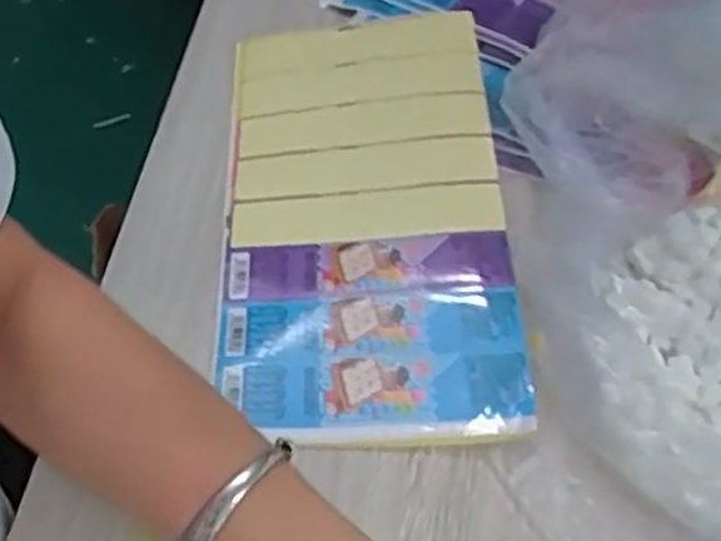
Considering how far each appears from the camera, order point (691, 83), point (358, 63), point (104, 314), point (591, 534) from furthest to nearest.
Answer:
point (358, 63) → point (691, 83) → point (591, 534) → point (104, 314)

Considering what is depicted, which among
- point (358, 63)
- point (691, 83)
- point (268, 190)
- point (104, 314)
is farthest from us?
point (358, 63)

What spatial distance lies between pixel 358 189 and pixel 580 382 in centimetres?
18.7

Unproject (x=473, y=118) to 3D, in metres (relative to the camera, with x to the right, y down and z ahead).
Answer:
(0.077, -0.103, 0.578)

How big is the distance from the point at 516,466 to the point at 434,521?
51 millimetres

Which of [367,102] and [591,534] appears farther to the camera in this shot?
[367,102]

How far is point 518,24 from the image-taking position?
0.695 m

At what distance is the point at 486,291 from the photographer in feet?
1.604

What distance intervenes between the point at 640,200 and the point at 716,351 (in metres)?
0.108

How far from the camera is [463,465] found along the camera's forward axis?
0.437 metres

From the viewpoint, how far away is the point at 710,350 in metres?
0.476

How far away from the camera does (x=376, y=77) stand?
601 millimetres

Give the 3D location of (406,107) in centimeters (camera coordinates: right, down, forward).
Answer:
(3.1, -11.4, 58.7)

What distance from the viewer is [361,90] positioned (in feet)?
1.950

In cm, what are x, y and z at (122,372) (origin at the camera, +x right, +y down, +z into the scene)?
(-9.6, 4.1, 32.4)

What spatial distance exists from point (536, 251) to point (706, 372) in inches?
4.67

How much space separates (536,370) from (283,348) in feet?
0.463

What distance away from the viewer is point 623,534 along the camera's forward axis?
414 millimetres

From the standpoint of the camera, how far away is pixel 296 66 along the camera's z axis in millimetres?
618

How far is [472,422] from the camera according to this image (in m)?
0.444

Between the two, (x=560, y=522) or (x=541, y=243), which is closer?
(x=560, y=522)

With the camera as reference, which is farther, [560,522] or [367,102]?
[367,102]

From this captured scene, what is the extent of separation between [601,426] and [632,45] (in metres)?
0.235
